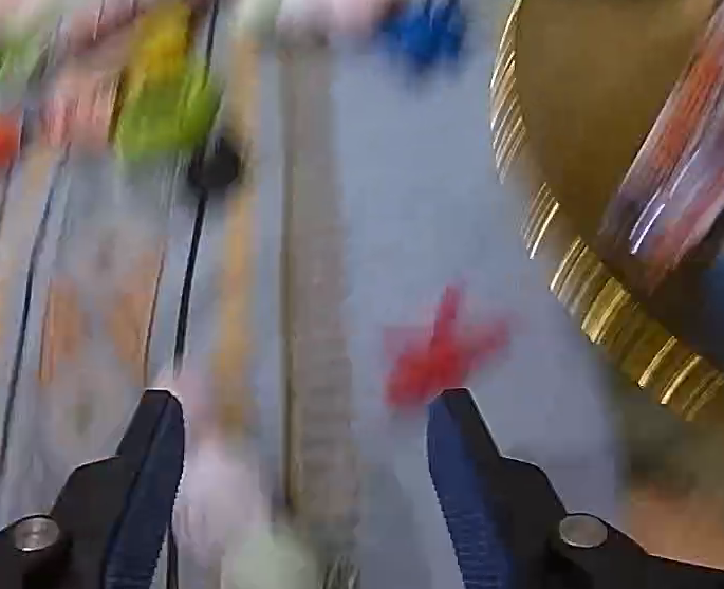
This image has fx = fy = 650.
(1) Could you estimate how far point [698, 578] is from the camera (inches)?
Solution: Depth: 2.9 in.
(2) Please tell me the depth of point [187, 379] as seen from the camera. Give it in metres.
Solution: Its depth is about 0.301 m.
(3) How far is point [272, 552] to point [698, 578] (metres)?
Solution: It's about 0.199 m.
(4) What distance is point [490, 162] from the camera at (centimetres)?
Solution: Looks like 28.6 cm.
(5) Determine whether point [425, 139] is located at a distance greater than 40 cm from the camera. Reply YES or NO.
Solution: NO.
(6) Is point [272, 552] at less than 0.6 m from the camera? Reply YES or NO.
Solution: YES.
